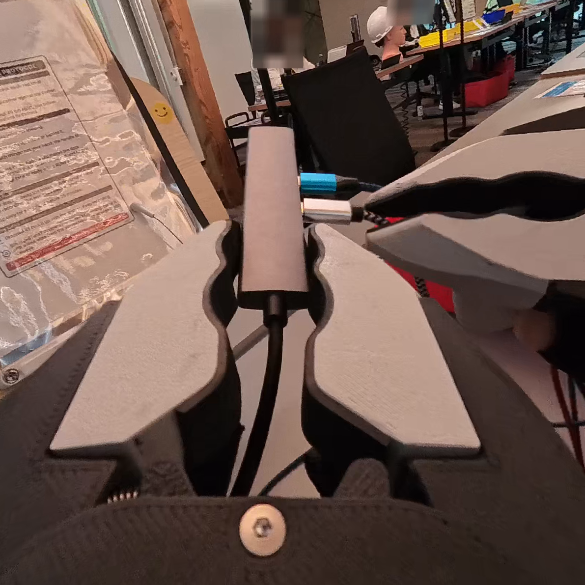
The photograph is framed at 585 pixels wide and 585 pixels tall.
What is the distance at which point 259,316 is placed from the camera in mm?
569

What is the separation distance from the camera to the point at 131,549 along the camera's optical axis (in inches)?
1.99

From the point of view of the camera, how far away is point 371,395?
74 millimetres

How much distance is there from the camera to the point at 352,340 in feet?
0.277

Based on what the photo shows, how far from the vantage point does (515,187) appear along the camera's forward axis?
13.9 centimetres

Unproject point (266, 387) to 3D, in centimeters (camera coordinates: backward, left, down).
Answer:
(-11.0, 0.7, 2.5)

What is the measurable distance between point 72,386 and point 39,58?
420 mm

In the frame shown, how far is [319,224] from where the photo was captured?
12.3cm

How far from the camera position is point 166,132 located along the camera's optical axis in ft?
1.415

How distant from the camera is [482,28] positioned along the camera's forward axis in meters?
3.860

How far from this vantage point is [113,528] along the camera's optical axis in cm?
5.2

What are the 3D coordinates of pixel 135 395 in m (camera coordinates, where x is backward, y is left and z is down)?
(-0.072, 0.029, 0.018)

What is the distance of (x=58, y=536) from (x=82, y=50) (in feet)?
1.517

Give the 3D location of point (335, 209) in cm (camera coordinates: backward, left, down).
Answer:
(-14.2, -1.5, -3.1)
